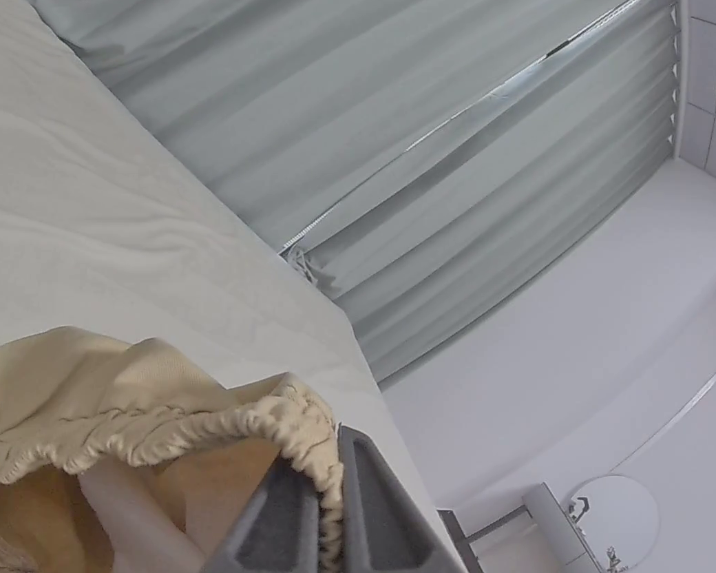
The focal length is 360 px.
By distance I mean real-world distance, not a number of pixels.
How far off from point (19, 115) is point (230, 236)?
2.212ft

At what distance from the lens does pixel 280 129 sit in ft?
3.574

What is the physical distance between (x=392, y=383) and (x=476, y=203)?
4.349 feet

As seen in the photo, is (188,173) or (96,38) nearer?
(96,38)

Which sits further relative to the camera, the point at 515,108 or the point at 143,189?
the point at 515,108

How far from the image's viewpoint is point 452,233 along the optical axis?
5.679 ft

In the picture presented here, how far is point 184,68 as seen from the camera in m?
0.847

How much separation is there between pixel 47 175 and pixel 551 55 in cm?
177.5

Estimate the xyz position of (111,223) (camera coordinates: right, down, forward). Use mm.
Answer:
(-418, -100, 518)

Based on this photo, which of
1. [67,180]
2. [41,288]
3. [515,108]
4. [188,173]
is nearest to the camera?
[41,288]

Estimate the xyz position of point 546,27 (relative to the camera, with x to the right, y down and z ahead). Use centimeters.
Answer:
(79.8, -102.0, 114.8)

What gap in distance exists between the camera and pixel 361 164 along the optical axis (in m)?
1.288

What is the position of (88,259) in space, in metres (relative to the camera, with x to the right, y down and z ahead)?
(-0.381, -0.031, 0.424)

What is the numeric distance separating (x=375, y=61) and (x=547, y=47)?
80.2 cm

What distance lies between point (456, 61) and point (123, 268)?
1251mm

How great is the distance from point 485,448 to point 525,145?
68.42 inches

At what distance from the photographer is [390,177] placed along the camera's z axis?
136.5 centimetres

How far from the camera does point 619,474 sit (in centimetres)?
202.5

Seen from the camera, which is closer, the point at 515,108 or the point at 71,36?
the point at 71,36

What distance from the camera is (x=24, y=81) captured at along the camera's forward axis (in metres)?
0.424

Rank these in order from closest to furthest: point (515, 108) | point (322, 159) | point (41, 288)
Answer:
1. point (41, 288)
2. point (322, 159)
3. point (515, 108)

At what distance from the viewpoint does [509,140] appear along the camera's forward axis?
1409 mm

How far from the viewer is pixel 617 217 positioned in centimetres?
218.2
